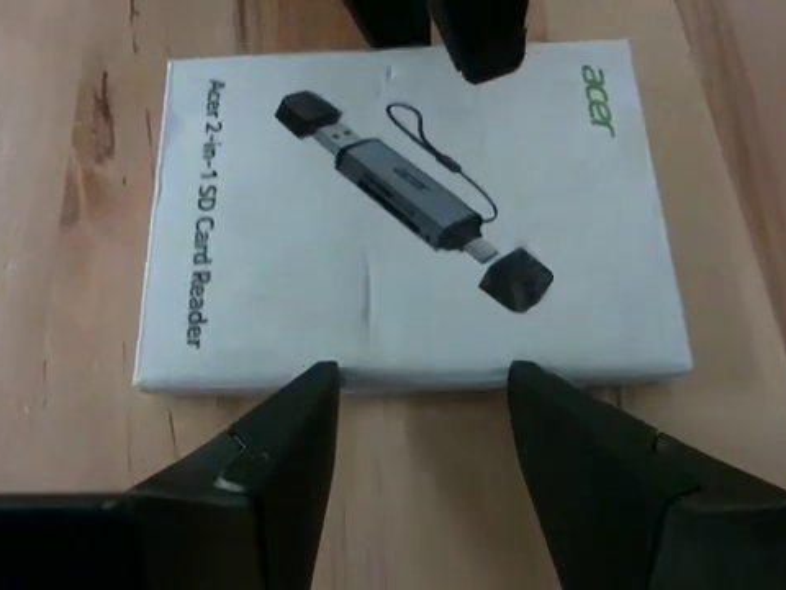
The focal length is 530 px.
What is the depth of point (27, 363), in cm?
11.7
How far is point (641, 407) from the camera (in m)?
0.107
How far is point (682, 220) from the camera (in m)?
0.120
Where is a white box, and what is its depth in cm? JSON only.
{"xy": [297, 281], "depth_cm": 10.7}
